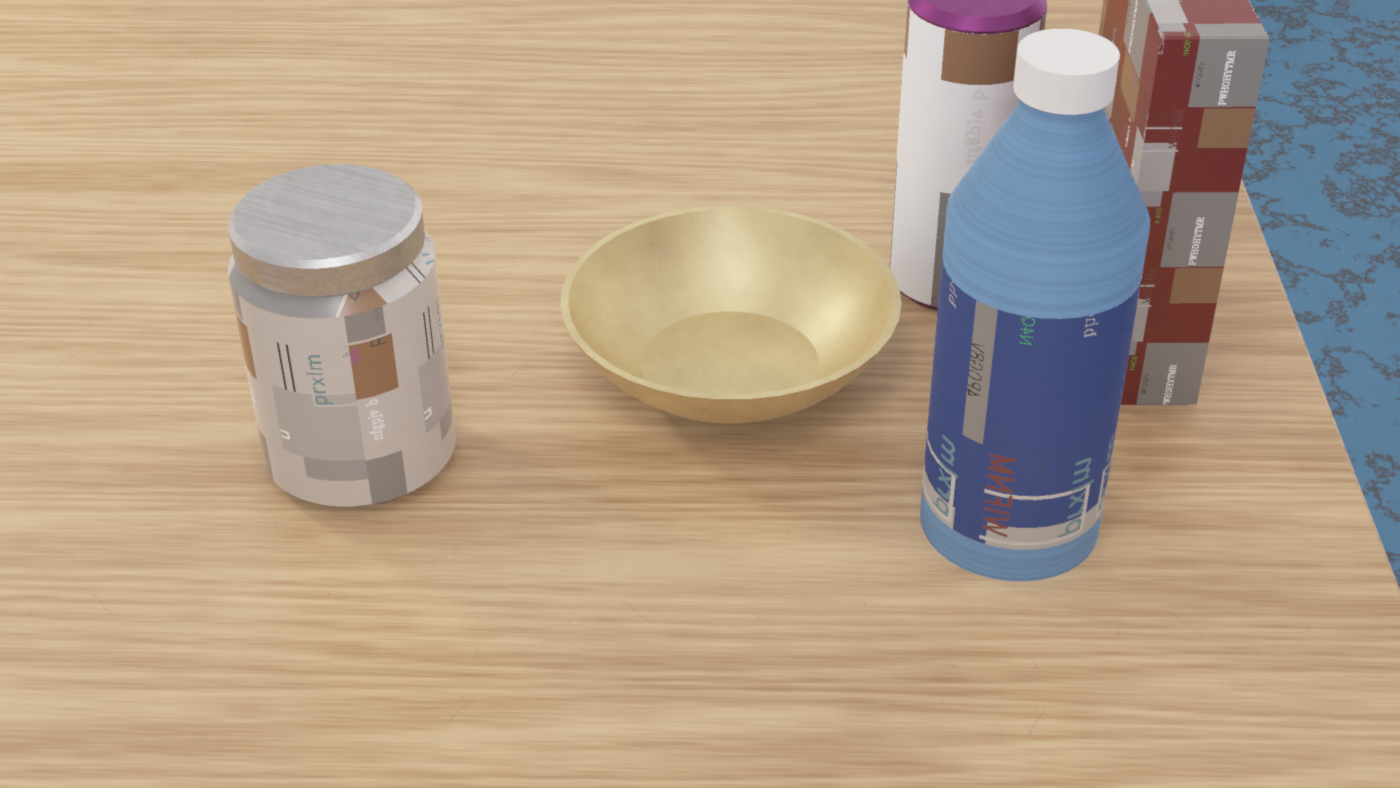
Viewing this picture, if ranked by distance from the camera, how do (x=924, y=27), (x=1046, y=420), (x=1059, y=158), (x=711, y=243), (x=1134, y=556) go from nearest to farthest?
(x=1059, y=158)
(x=1046, y=420)
(x=1134, y=556)
(x=924, y=27)
(x=711, y=243)

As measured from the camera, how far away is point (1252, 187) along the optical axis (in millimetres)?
2283

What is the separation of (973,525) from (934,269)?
0.155 m

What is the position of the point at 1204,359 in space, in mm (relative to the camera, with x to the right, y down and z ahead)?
(192, -13, 706)

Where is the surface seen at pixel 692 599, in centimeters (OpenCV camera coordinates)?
(-0.3, 7.0, 63.6)

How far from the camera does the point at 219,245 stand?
81.5 centimetres

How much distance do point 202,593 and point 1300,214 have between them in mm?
1848

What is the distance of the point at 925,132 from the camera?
0.723m

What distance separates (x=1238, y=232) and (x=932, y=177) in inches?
6.70

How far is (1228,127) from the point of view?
645mm

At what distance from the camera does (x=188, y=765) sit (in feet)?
1.899

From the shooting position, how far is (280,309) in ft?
2.029

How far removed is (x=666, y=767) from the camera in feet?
1.893

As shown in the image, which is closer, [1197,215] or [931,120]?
[1197,215]

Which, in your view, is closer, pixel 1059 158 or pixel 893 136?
pixel 1059 158

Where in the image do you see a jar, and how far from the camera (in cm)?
(342,334), 62.2 cm

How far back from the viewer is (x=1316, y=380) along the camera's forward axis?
73.3cm

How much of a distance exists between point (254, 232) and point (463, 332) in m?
0.152

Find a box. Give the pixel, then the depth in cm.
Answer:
[1182,170], 65.6 cm
